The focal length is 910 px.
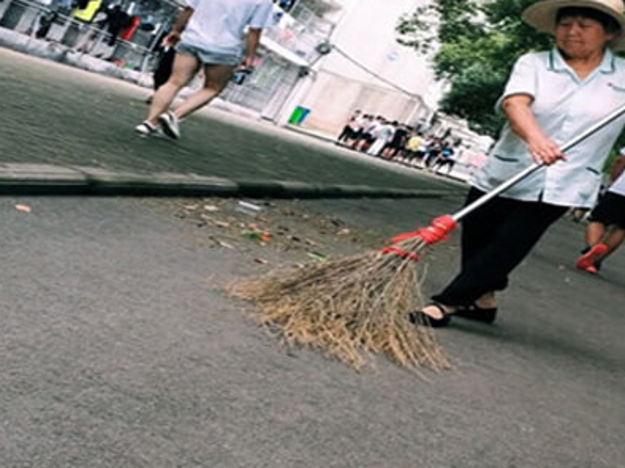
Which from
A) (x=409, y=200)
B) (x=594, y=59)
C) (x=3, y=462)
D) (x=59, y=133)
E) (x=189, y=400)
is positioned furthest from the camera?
(x=409, y=200)

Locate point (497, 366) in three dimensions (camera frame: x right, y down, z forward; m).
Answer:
(0.86, 0.62, 4.14)

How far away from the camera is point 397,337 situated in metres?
3.94

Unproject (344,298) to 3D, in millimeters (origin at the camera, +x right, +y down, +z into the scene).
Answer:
(143, 283, 4009)

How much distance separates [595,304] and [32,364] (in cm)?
595

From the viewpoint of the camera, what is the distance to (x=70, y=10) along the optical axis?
2426cm

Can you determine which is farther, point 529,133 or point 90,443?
point 529,133

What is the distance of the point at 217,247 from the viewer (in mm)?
5111

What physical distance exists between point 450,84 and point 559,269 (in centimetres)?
3256

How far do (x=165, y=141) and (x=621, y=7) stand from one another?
18.9 ft

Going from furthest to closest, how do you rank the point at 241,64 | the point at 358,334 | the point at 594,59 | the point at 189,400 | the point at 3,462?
the point at 241,64
the point at 594,59
the point at 358,334
the point at 189,400
the point at 3,462

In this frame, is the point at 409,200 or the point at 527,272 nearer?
the point at 527,272

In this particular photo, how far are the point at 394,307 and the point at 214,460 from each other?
72.5 inches

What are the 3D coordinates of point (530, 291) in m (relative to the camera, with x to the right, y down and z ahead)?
(1.78, 0.47, 7.22)

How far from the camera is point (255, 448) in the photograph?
2.48 meters

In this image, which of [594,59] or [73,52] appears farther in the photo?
[73,52]

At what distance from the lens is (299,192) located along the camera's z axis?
891cm

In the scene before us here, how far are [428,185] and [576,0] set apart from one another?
1668 cm

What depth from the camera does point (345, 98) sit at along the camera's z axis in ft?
179

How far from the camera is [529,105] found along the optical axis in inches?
179

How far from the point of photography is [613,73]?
15.1 ft

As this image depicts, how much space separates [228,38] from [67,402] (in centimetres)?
667

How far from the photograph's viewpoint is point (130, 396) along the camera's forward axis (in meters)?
2.63
